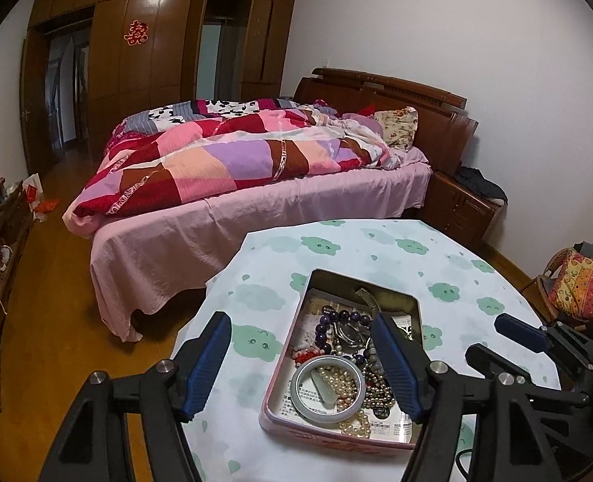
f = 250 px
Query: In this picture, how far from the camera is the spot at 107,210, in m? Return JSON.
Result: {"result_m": 0.616}
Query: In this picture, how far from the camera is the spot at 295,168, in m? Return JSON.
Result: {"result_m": 1.012}
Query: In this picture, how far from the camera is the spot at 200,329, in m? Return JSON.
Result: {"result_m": 0.282}
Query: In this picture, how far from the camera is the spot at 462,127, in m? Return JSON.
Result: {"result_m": 1.380}
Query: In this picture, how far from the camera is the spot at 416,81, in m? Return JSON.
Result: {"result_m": 1.690}
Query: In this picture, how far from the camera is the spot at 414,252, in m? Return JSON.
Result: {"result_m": 0.447}
